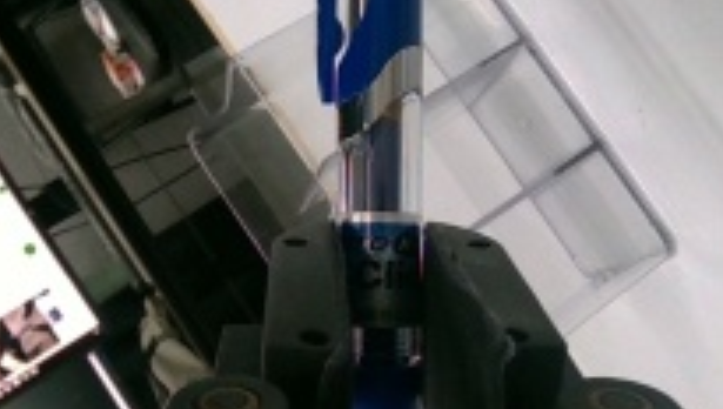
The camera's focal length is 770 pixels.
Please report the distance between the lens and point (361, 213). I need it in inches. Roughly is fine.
4 in
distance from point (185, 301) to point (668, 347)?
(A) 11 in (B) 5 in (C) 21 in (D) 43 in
(D) 43 in
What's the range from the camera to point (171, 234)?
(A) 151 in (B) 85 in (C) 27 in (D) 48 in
(B) 85 in
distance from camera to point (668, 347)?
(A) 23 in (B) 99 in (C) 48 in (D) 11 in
(D) 11 in
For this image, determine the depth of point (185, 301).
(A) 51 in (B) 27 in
(A) 51 in
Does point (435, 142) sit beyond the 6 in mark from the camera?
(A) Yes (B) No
(A) Yes
